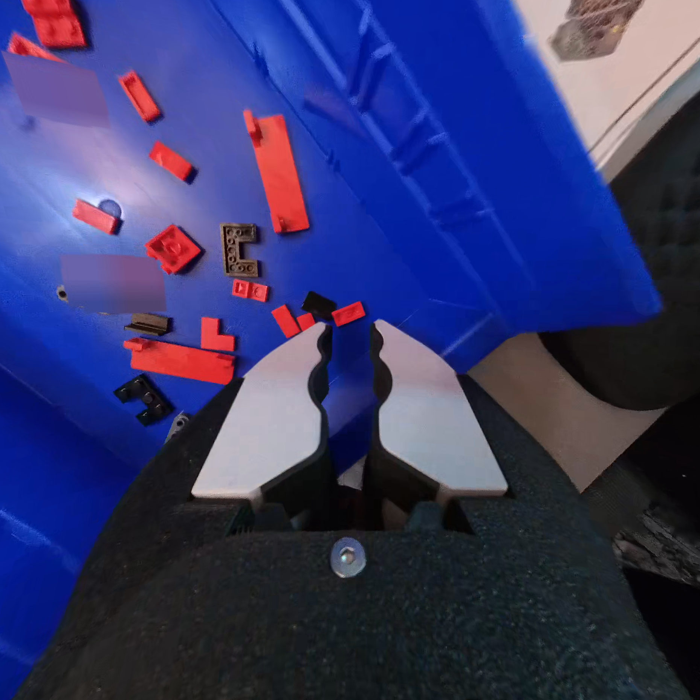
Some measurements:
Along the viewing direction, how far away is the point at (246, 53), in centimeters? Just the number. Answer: 12.8
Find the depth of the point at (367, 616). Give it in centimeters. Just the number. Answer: 4.4
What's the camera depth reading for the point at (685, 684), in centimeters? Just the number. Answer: 17.8
